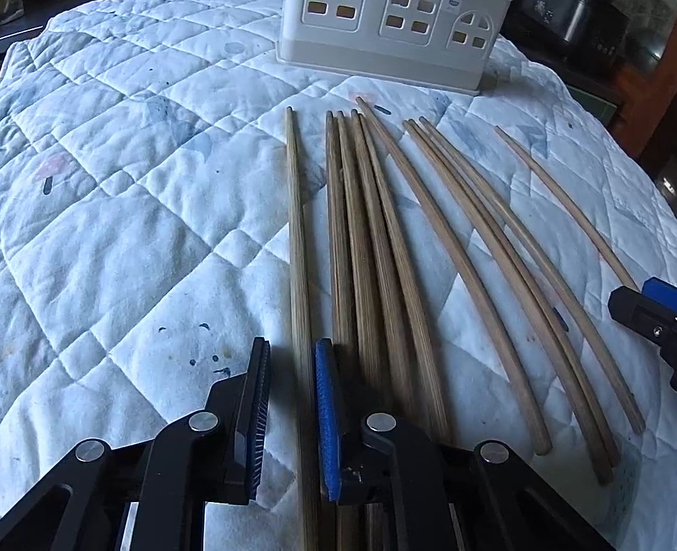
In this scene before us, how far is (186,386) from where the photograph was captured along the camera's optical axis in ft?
0.373

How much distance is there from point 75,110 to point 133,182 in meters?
0.106

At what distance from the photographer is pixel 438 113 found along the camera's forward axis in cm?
26.6

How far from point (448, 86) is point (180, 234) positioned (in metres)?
0.274

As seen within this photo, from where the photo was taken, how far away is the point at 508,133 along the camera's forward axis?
27.9 cm

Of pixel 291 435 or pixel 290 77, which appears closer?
pixel 291 435

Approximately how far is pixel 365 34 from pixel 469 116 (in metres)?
0.108

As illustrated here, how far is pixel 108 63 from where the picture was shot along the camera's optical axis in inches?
9.27

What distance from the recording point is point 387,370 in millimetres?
132

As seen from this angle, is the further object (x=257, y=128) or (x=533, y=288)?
(x=257, y=128)

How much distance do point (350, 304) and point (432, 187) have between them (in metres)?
0.098

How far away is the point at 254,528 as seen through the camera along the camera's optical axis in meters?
0.093

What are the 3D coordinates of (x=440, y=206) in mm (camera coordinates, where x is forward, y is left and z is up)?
(195, -56, 36)

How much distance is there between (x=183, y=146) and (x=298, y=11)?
0.151 metres

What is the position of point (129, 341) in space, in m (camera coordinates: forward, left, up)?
(0.118, 0.074, -0.025)

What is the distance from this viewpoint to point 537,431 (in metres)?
0.126

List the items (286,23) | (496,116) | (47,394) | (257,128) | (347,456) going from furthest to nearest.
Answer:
(496,116), (286,23), (257,128), (47,394), (347,456)

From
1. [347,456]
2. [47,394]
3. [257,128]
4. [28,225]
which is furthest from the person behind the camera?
[257,128]

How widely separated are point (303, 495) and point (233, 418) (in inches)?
1.81

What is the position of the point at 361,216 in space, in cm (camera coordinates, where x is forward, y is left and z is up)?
(17.2, -1.1, 2.7)

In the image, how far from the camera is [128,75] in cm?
22.4

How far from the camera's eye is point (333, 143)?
0.658 feet

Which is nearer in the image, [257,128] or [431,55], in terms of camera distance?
[257,128]
